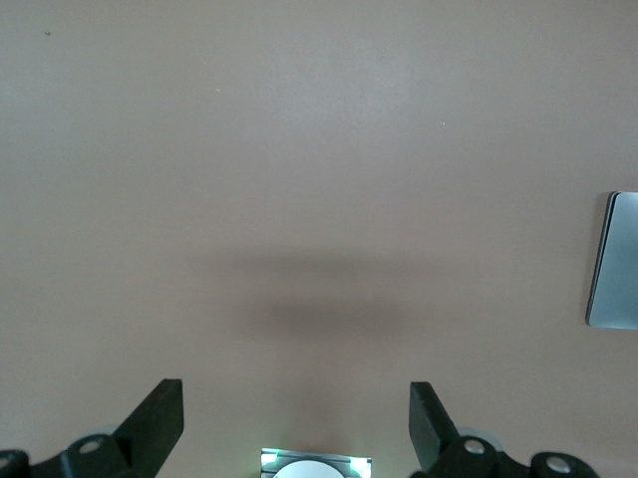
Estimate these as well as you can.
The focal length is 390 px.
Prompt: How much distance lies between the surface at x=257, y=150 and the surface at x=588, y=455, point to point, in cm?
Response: 74.0 centimeters

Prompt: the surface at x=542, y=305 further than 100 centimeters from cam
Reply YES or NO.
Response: NO

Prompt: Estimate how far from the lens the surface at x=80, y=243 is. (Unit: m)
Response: 0.620 meters

